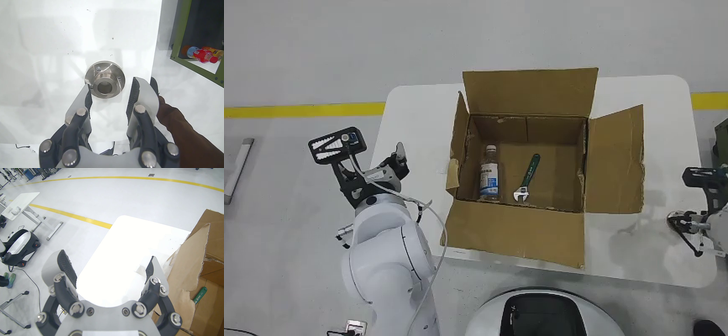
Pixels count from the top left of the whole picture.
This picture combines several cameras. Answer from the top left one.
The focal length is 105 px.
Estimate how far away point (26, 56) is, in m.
0.14
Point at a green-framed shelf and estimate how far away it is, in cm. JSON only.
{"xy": [179, 30], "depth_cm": 55.9}
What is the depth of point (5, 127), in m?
0.20
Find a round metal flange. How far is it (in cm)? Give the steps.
Pixel: (104, 79)
Opposite edges: (95, 63), (115, 96)
Span in pixels = √((115 − 95)² + (96 − 63)²) = 39 px
Real span ≈ 5.2 cm
Depth = focal length × real span ÷ span in pixels = 105 × 5.2 ÷ 39 = 14.0 cm
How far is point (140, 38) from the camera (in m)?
0.13
